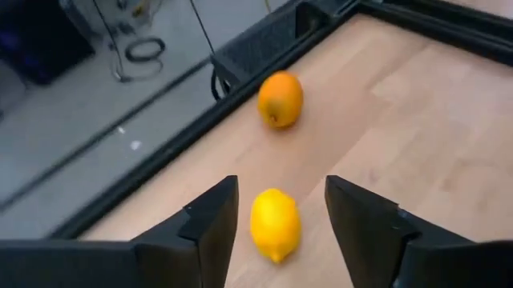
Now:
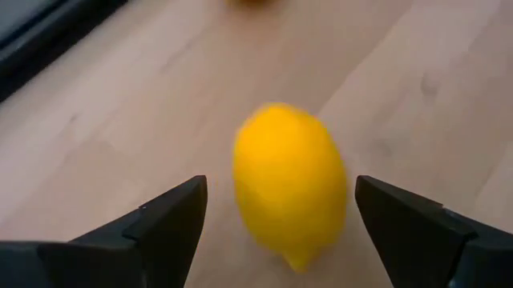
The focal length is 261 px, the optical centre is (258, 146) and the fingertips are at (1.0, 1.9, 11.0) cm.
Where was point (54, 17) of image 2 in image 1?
[189, 135]
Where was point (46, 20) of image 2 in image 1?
[182, 138]
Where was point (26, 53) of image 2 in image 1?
[171, 155]
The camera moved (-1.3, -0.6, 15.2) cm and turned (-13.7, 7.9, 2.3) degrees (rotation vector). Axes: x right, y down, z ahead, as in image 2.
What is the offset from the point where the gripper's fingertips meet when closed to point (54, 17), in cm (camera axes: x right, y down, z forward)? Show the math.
Same point in image 1: (189, 135)
Lens distortion: small
Without the rotation = (189, 135) rotated by (13.7, -7.9, -2.3) degrees = (143, 72)
Parallax in x = 143 - 54 = 89 px
Pixels from centre = 143 - 258 = -115 px
Depth = (focal length · move right - pixels from centre · move ahead) / parallax = (261 · (-1.3) - (-115) · 15.2) / 89 = (-339.3 - (-1748)) / 89 = 1408.7 / 89 = 15.8 cm
Right of the camera ≈ -12.5 cm
Down from the camera ≈ -8.0 cm
Offset = (right, down, depth) - fingertips = (-12.5, -8.0, 15.8) - (1.0, 1.9, 11.0) = (-13.5, -9.9, 4.8) cm
Is that point where the fingertips would close? no
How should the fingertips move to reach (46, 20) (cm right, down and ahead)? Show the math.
Same point in image 1: (182, 138)
Lens distortion: small
Without the rotation = (182, 138) rotated by (13.7, -7.9, -2.3) degrees = (136, 76)
Parallax in x = 136 - 46 = 90 px
Pixels from centre = 136 - 258 = -122 px
Depth = (focal length · move right - pixels from centre · move ahead) / parallax = (261 · (-1.3) - (-122) · 15.2) / 90 = (-339.3 - (-1854.4)) / 90 = 1515.1 / 90 = 16.8 cm
Right of the camera ≈ -13.9 cm
Down from the camera ≈ -8.3 cm
Offset = (right, down, depth) - fingertips = (-13.9, -8.3, 16.8) - (1.0, 1.9, 11.0) = (-14.9, -10.2, 5.8) cm
Is that point where the fingertips would close? no
